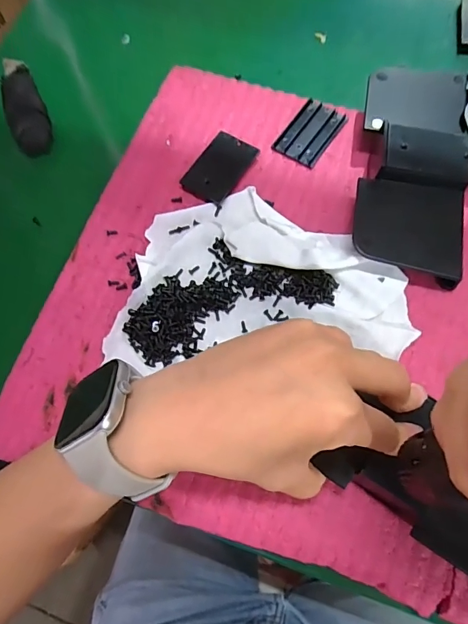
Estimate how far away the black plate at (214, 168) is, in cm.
31.3
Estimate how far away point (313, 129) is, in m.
0.317
